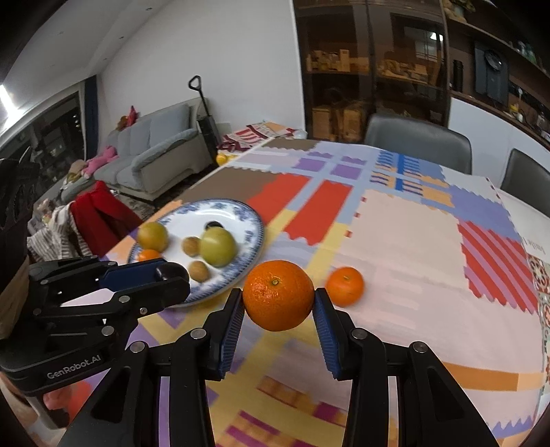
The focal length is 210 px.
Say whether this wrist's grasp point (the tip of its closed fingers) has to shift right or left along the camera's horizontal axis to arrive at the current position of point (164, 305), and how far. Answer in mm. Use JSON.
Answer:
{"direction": "left", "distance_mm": 79}

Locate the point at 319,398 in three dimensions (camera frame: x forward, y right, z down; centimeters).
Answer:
(14.0, 3.5, 13.8)

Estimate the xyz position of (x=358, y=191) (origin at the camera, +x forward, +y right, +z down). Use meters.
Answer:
(0.365, 0.147, -0.084)

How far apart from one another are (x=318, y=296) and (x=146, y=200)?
2.353 metres

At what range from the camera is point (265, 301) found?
0.332 ft

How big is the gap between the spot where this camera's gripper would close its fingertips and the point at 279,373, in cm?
9.2

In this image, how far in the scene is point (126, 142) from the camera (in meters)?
2.411

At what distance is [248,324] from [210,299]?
5.7 centimetres

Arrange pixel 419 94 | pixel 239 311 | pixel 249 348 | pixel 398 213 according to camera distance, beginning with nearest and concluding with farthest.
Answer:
pixel 239 311 → pixel 249 348 → pixel 398 213 → pixel 419 94

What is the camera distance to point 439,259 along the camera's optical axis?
0.752 ft

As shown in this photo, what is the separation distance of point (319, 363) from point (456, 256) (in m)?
0.244

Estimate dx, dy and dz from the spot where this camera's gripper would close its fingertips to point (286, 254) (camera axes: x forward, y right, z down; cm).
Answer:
(14.1, 1.0, -1.5)

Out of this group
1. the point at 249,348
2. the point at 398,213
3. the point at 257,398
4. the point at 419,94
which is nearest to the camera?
the point at 257,398

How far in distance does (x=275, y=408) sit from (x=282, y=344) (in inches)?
2.51

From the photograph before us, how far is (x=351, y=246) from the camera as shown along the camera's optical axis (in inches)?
10.51

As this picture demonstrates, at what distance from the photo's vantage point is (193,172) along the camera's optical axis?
78.61 inches

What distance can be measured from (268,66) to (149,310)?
69.76 inches

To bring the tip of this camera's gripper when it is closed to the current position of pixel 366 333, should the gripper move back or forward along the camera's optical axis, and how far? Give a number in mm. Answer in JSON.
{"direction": "back", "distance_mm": 56}

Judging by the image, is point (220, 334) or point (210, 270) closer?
point (220, 334)

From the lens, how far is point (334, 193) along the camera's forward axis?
0.365 metres

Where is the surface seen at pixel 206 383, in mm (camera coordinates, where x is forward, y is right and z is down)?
(156, -67, 137)

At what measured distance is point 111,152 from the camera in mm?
2619

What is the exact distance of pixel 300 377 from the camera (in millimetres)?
157

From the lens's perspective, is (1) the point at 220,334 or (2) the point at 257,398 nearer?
(1) the point at 220,334

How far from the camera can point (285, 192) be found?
38.5 cm

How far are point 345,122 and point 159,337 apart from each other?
137.3cm

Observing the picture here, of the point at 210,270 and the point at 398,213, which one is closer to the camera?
the point at 210,270
